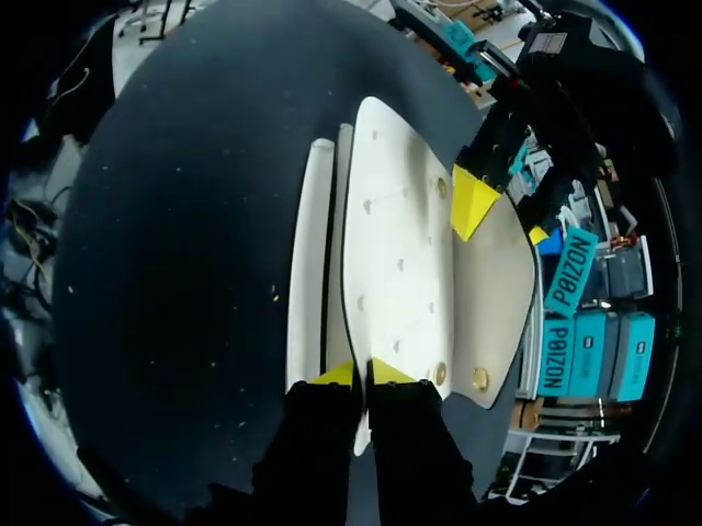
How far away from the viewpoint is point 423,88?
30.7 centimetres

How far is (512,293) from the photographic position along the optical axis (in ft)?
0.441

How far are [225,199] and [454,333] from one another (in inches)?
7.56

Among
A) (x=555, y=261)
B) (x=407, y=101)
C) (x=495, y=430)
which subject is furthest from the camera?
(x=555, y=261)

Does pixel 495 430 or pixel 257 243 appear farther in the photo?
pixel 495 430

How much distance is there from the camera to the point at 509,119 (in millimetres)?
88

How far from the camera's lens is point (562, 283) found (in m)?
0.675

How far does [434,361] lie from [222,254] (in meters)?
0.157

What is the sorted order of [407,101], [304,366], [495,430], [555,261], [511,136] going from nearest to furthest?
[511,136] → [304,366] → [407,101] → [495,430] → [555,261]

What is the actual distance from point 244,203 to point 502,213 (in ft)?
0.560

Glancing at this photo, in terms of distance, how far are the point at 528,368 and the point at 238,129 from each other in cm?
112.3

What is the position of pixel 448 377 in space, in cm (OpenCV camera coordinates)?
(7.0, 8.7, 17.0)

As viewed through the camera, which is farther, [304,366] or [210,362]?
[304,366]

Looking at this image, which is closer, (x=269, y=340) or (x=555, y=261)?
(x=269, y=340)

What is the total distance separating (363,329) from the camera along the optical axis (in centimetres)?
11.1

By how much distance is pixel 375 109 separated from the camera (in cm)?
12.8

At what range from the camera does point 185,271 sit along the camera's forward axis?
98 millimetres

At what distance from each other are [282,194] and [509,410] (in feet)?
1.986

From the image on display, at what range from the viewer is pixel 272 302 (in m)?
0.128

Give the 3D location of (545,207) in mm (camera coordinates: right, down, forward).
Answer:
(135, -48, 129)

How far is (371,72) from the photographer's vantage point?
0.721 ft

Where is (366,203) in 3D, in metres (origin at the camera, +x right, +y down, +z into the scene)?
(0.002, -0.037, 0.120)

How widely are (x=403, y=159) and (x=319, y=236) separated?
7.6 cm
